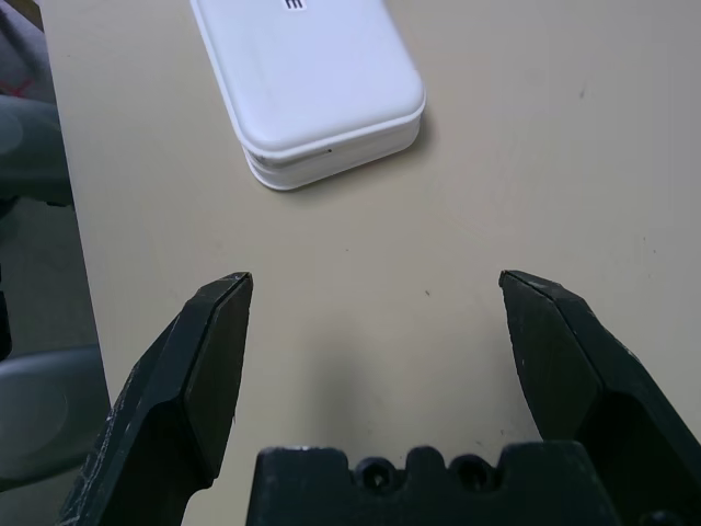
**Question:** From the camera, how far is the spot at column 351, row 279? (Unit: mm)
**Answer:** 188 mm

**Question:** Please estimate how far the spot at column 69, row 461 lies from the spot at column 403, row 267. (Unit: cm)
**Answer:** 28.8 cm

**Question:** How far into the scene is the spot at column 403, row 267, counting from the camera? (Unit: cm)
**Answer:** 18.9 cm

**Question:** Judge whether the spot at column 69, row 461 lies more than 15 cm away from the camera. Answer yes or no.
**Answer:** Yes

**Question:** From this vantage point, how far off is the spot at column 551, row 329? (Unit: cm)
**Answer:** 9.4 cm

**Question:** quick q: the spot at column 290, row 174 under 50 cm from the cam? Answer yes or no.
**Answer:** Yes

